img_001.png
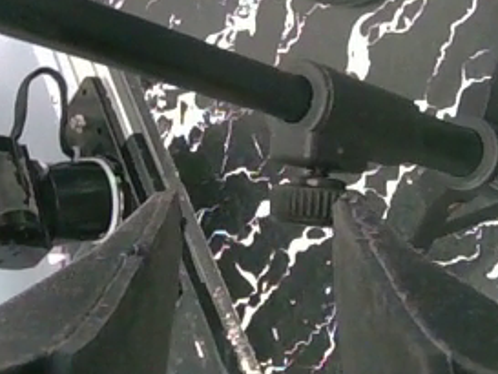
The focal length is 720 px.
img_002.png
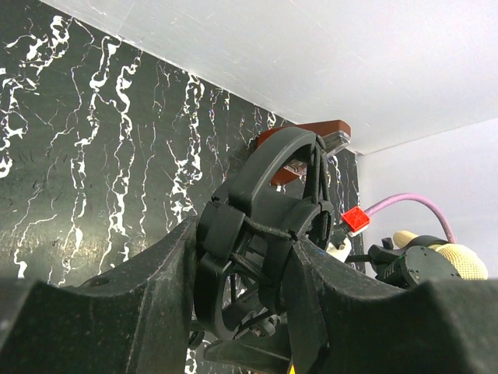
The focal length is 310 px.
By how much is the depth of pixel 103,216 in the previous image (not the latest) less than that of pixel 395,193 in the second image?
36.1 cm
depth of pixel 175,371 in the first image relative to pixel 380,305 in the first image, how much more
43.2 cm
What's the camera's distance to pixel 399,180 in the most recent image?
89.0 cm
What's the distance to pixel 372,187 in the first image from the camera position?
37.1 cm
